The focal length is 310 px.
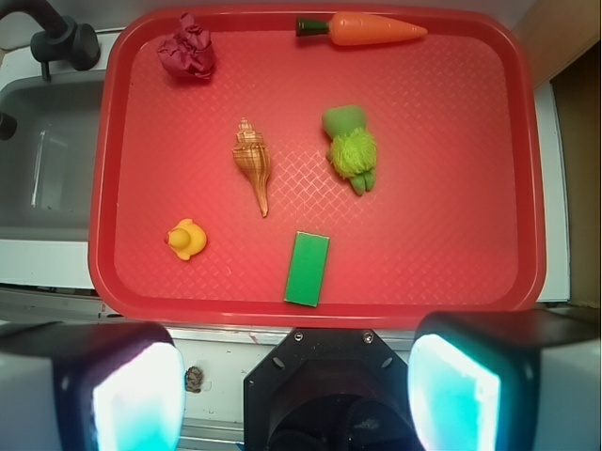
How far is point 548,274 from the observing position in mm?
278

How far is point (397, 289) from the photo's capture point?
0.28 metres

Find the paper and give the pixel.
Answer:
(186, 52)

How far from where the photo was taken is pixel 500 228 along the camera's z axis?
0.926 ft

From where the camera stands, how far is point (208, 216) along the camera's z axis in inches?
11.56

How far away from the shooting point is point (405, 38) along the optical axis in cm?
29.3

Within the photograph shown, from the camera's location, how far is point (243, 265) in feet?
0.94

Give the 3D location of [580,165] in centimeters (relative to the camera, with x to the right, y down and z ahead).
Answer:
(28.2, -6.2, 26.8)

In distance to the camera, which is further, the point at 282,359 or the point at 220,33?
the point at 220,33

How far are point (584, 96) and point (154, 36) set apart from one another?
0.43 metres

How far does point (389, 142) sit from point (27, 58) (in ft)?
1.41

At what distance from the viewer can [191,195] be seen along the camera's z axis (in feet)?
0.97

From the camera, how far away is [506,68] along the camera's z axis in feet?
0.96

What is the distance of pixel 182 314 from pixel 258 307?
0.07m

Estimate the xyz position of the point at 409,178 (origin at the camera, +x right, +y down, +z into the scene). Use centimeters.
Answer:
(11.6, -4.8, 28.9)

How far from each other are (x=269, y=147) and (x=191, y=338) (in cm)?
19.7
